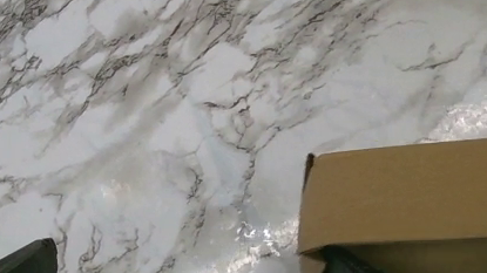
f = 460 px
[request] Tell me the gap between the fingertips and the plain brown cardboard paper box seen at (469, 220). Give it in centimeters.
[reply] Close to 8.2 cm.
